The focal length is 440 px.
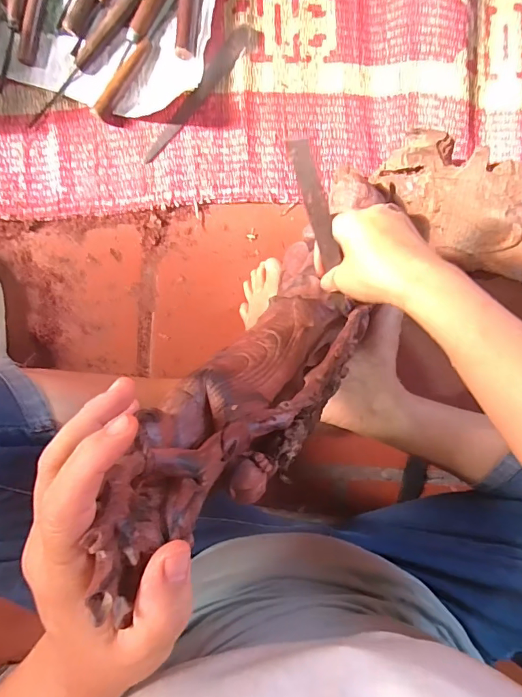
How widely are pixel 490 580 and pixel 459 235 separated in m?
0.340

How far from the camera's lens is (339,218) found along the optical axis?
1.163 feet

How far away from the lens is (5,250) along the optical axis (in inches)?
21.40

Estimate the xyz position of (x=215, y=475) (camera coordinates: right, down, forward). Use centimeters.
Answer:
(-3.0, 8.5, 29.6)

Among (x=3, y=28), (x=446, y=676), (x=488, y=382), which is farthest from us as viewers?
(x=3, y=28)

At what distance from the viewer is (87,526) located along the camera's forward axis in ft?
0.592

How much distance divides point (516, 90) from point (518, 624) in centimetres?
57.5

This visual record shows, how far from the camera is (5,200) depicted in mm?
531

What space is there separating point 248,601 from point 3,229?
0.498 m

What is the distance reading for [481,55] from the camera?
1.738 feet

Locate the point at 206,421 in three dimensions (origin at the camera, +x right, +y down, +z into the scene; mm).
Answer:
(-35, 48, 289)

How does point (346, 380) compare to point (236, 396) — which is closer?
point (236, 396)

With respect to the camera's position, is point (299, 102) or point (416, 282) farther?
point (299, 102)

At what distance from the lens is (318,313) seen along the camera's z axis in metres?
0.427

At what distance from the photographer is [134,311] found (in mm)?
563

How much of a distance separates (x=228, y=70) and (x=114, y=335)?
0.348m

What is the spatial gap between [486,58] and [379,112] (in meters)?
0.142

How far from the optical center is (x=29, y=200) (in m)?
0.532

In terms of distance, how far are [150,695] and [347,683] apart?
93 millimetres

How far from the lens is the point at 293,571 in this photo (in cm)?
34.3

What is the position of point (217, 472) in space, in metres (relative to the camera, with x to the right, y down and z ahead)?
(-0.030, 0.084, 0.299)

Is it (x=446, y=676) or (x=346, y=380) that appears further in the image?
(x=346, y=380)

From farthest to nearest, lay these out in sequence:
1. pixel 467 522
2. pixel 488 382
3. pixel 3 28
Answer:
1. pixel 3 28
2. pixel 467 522
3. pixel 488 382
